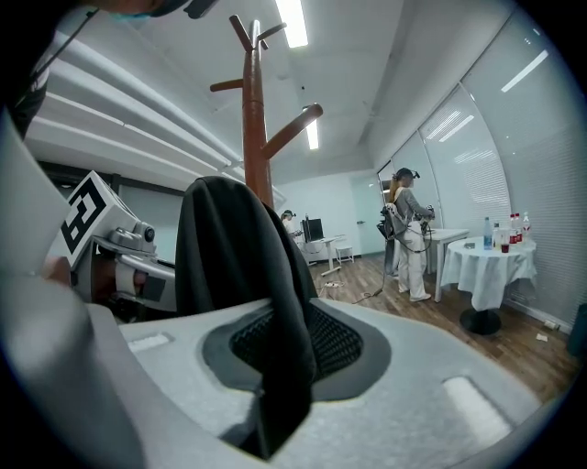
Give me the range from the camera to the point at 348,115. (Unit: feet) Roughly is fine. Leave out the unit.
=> 8
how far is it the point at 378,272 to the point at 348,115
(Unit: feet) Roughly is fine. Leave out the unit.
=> 12
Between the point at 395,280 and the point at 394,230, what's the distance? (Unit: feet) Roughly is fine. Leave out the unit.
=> 4
